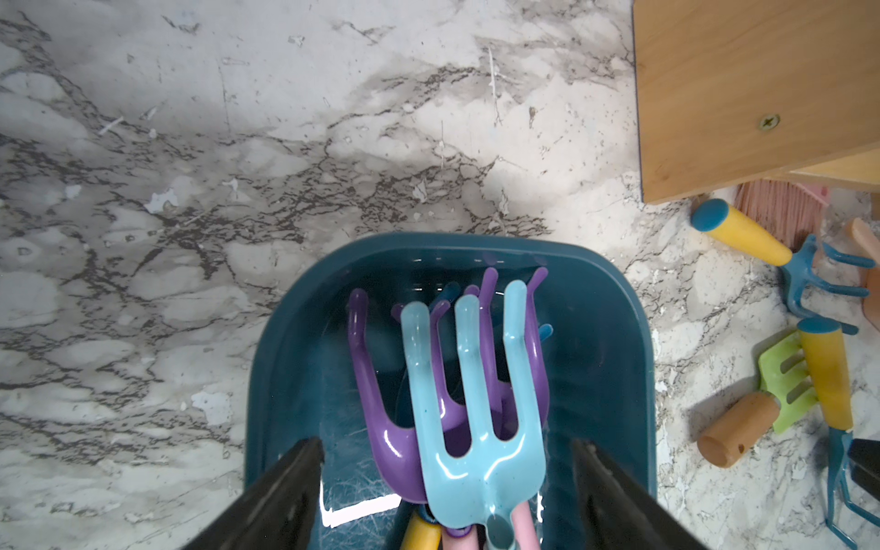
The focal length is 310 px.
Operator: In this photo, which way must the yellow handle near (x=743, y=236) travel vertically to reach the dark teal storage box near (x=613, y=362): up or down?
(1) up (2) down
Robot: (2) down
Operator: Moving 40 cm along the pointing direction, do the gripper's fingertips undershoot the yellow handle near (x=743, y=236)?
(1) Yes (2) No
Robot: (2) No
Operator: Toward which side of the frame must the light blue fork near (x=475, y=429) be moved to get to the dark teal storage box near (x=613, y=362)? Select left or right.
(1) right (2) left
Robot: (1) right
